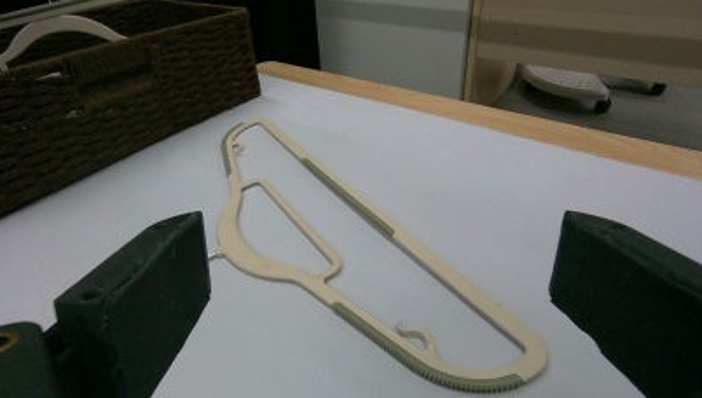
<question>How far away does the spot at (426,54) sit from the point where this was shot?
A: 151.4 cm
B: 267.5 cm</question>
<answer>A: 151.4 cm</answer>
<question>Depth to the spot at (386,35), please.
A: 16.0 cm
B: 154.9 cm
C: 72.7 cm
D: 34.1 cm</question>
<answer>B: 154.9 cm</answer>
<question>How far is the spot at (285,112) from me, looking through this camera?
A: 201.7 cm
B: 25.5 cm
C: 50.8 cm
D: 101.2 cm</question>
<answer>C: 50.8 cm</answer>
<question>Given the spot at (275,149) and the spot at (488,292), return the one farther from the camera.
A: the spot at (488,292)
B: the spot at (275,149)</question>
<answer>B: the spot at (275,149)</answer>
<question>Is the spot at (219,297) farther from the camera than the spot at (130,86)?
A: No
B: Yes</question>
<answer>A: No</answer>
